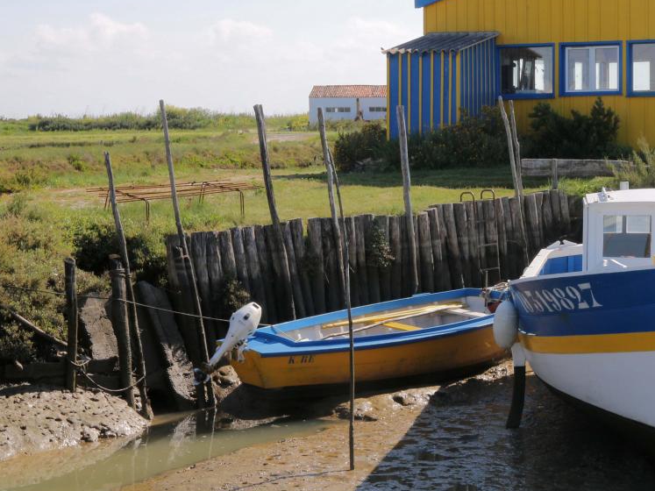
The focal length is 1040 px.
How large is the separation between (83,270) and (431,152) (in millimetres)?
11633

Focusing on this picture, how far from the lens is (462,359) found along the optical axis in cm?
1389

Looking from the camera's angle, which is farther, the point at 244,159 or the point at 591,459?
the point at 244,159

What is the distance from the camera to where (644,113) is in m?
24.0

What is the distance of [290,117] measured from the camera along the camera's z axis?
70884 mm

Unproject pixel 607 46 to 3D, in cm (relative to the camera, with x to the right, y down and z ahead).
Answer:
(664, -474, 2422)

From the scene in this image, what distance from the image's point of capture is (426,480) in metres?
10.2

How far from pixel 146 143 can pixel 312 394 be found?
2906 cm

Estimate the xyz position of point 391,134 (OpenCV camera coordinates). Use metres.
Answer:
(1.59, -2.75, 25.64)

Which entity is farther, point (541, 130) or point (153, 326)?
point (541, 130)

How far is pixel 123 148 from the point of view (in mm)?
37075

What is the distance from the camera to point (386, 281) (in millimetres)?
15774

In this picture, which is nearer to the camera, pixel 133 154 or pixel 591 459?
pixel 591 459

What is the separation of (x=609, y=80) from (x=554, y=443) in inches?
612

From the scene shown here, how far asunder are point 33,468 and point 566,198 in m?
9.98

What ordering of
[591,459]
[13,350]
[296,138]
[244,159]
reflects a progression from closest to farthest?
[591,459] < [13,350] < [244,159] < [296,138]

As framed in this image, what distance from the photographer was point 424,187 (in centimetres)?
2121

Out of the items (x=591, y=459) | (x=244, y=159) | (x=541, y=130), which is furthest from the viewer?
(x=244, y=159)

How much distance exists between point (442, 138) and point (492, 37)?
287cm

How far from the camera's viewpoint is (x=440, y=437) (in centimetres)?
1155

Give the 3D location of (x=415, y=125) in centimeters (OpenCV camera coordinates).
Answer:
(215, -293, 2526)

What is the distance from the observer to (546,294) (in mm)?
10337

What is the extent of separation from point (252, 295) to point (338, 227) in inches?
64.0
